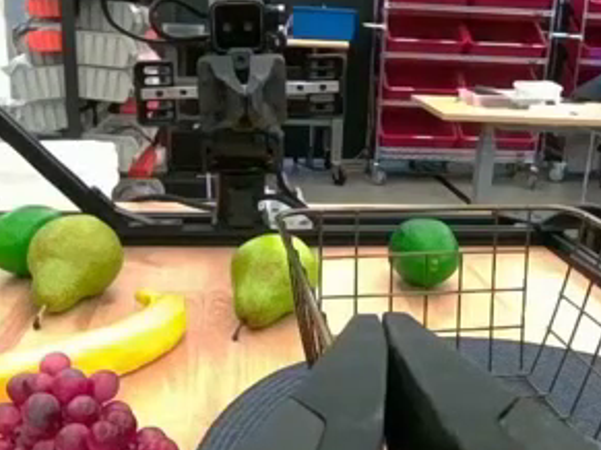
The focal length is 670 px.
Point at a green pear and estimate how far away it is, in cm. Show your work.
Position in the image: (77, 254)
Opposite edges: (33, 278), (116, 236)
Size in pixels = √((116 − 33)² + (278 − 236)²) = 93 px
Physical size ≈ 7.7 cm
Distance = focal length × physical size ÷ size in pixels = 670 × 7.7 ÷ 93 = 55.5 cm
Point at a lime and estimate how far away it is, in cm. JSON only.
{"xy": [9, 232], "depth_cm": 61.6}
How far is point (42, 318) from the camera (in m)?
0.557
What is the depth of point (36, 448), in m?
0.347
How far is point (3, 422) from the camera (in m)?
0.365
